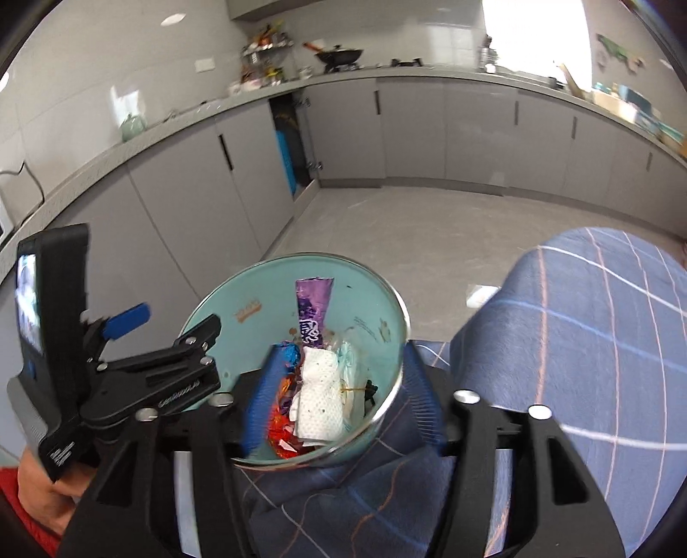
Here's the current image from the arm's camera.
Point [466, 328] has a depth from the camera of 21.8 cm.
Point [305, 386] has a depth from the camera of 24.3 cm.
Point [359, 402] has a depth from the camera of 27.5 cm.
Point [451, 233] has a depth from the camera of 126.0 cm.
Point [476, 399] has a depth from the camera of 7.1 cm.
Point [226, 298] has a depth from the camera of 28.3 cm.
